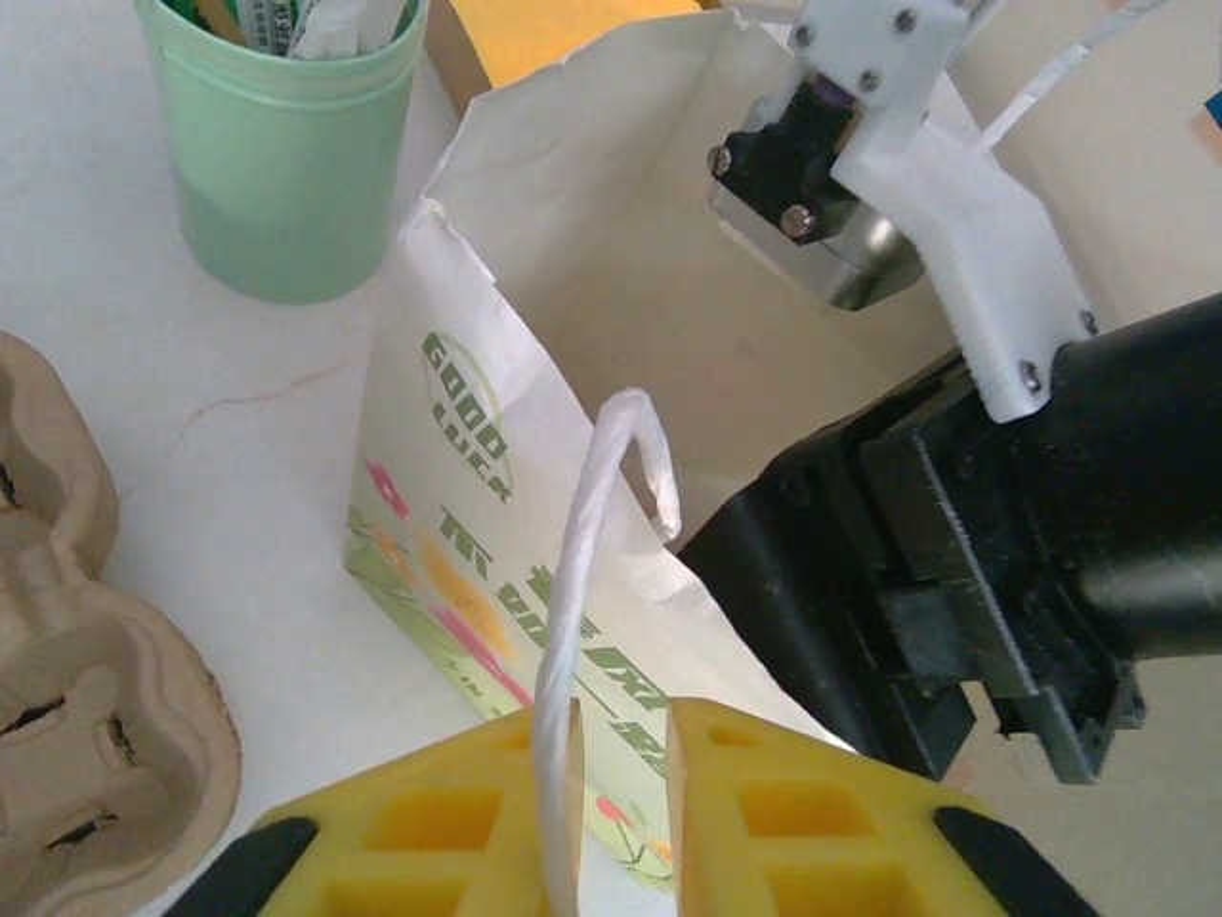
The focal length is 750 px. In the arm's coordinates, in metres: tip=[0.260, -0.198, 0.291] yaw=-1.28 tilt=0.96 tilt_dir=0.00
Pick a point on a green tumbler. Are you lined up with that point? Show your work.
Green tumbler: pixel (287, 144)
Where the gripper would land if it went straight down: (383, 798)
Gap right in the image ≈ -0.079 m
Gap up in the image ≈ 0.234 m
Image right, in the arm's axes = (cos(yaw), sin(yaw)) = (cos(-1.28), sin(-1.28)) = (0.287, -0.958)
Image up, in the arm's axes = (-sin(yaw), cos(yaw)) = (0.958, 0.287)
Move = gap right × image right + gap up × image up = -0.079 × (0.287, -0.958) + 0.234 × (0.958, 0.287) = (0.201, 0.143) m
Target = tip + move = (0.260, -0.198) + (0.201, 0.143) = (0.461, -0.055) m
Distance to move = √(0.201² + 0.143²) = 0.247 m
Lined up (within 0.02 m)? 0.247 ≥ 0.02, so no
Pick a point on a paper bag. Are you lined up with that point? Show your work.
Paper bag: pixel (566, 272)
Where the gripper would land if it went straight down: (383, 798)
Gap right in the image ≈ 0.021 m
Gap up in the image ≈ 0.159 m
Image right, in the arm's axes = (cos(yaw), sin(yaw)) = (cos(-1.28), sin(-1.28)) = (0.287, -0.958)
Image up, in the arm's axes = (-sin(yaw), cos(yaw)) = (0.958, 0.287)
Move = gap right × image right + gap up × image up = 0.021 × (0.287, -0.958) + 0.159 × (0.958, 0.287) = (0.158, 0.026) m
Target = tip + move = (0.260, -0.198) + (0.158, 0.026) = (0.418, -0.172) m
Distance to move = √(0.158² + 0.026²) = 0.160 m
Lined up (within 0.02 m)? 0.160 ≥ 0.02, so no
